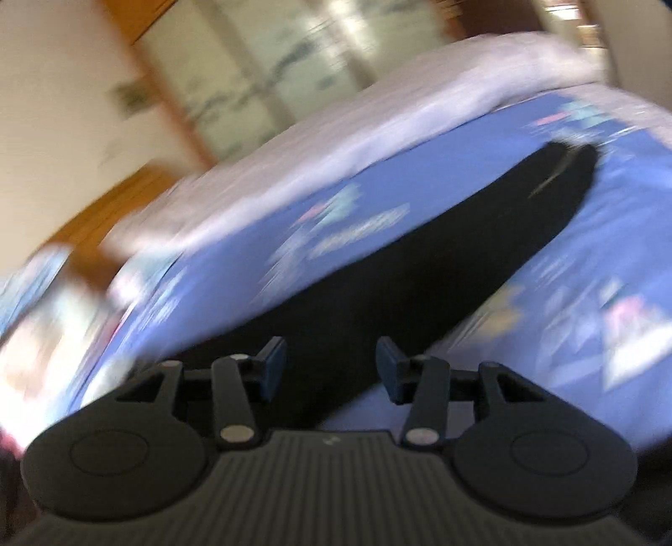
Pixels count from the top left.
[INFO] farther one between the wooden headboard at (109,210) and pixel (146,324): The wooden headboard at (109,210).
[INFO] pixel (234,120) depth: 82 in.
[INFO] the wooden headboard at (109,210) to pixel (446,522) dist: 69 in.
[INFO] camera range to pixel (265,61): 70 in.
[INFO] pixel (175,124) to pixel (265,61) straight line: 33 in.
